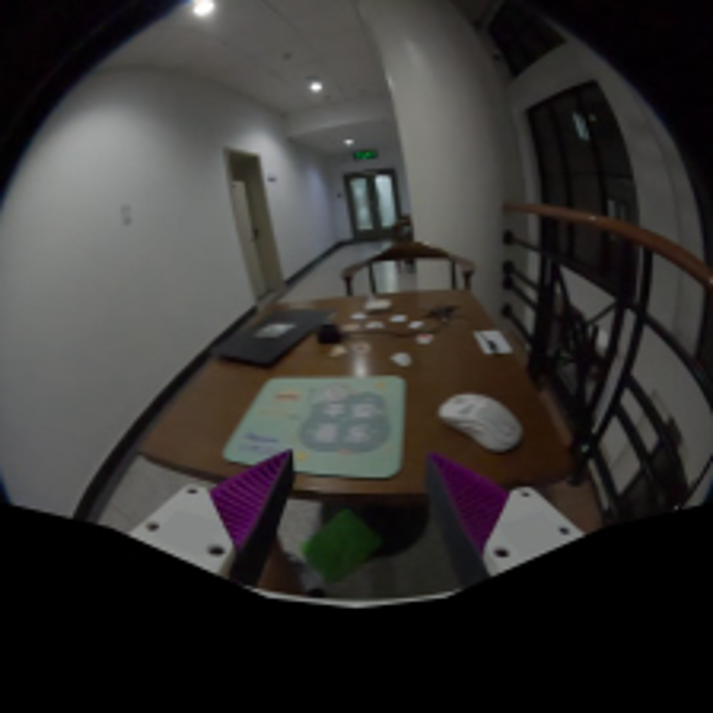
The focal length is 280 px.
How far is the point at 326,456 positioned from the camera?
0.358 m

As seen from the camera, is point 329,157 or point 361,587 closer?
point 361,587

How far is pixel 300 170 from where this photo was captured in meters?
4.337

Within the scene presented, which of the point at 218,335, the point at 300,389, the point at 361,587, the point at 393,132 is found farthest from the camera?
the point at 393,132

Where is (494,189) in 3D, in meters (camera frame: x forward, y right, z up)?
(1.267, 0.810, 0.975)

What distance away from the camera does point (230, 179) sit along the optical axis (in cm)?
243.6

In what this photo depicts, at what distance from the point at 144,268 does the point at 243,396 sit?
1883 millimetres

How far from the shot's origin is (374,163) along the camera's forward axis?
5.720 m

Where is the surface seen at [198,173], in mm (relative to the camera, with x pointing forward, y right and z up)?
(1897, -1520, 1751)

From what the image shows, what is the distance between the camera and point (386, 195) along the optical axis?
6.117 metres

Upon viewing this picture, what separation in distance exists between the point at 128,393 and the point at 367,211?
660.9cm

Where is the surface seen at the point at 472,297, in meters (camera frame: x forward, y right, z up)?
(0.798, 0.357, 0.179)

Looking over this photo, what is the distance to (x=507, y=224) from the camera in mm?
1375

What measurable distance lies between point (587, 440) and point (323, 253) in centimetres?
599.0

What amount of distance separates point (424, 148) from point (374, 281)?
3.148ft

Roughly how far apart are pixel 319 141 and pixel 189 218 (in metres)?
3.915

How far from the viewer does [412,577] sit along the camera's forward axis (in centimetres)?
72.4

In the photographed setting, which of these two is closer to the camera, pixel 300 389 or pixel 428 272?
pixel 300 389

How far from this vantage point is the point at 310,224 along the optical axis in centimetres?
503.5

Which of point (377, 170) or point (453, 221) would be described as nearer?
point (453, 221)

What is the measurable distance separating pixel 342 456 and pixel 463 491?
277mm

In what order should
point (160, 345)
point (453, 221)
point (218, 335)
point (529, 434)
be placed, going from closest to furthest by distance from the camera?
1. point (529, 434)
2. point (453, 221)
3. point (160, 345)
4. point (218, 335)

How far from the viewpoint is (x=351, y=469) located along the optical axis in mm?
334
